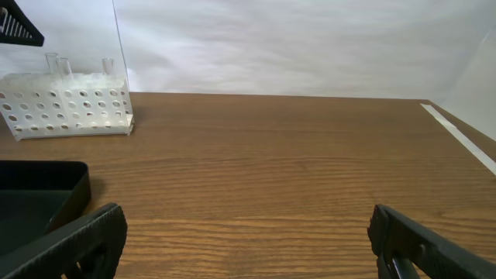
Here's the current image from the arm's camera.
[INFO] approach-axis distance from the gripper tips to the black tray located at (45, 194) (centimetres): 14.5
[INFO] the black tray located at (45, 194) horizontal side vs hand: left
